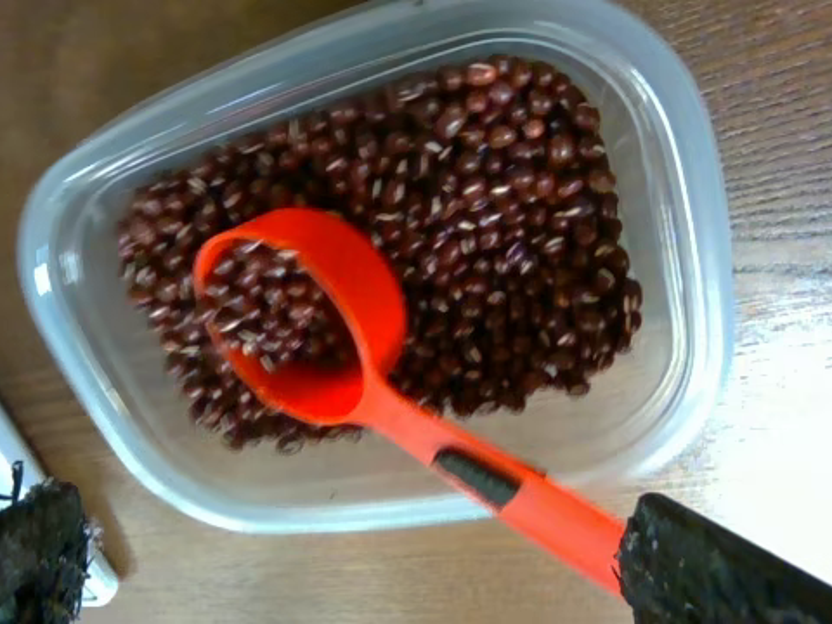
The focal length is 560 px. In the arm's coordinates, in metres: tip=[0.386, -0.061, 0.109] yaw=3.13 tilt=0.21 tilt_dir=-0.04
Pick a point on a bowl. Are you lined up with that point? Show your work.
Bowl: at (607, 435)
Where the gripper would land: (411, 353)
Offset right in the image: about 0.049 m
Offset up in the image: about -0.011 m
Image right, in the arm's axes = (cos(yaw), sin(yaw)) = (cos(3.13), sin(3.13)) = (-1.000, 0.012)
Image up, in the arm's axes = (-sin(yaw), cos(yaw)) = (-0.012, -1.000)
Move = offset right * image right + offset up * image up = 0.049 * (-1.000, 0.012) + (-0.011) * (-0.012, -1.000) = (-0.049, 0.012) m
Target = tip + move = (0.386, -0.061) + (-0.049, 0.012) = (0.337, -0.049) m
Distance to move = sqrt((-0.049)^2 + 0.012^2) = 0.050 m
Lined up (within 0.02 m)? 0.050 >= 0.02, so no
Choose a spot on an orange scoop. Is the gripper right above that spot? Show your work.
Orange scoop: at (330, 397)
Where the gripper would land: (411, 353)
Offset right in the image: about -0.023 m
Offset up in the image: about -0.017 m
Image right, in the arm's axes = (cos(yaw), sin(yaw)) = (cos(3.13), sin(3.13)) = (-1.000, 0.012)
Image up, in the arm's axes = (-sin(yaw), cos(yaw)) = (-0.012, -1.000)
Move = offset right * image right + offset up * image up = -0.023 * (-1.000, 0.012) + (-0.017) * (-0.012, -1.000) = (0.023, 0.017) m
Target = tip + move = (0.386, -0.061) + (0.023, 0.017) = (0.409, -0.044) m
Distance to move = sqrt(0.023^2 + 0.017^2) = 0.029 m
Lined up (within 0.02 m)? 0.029 >= 0.02, so no
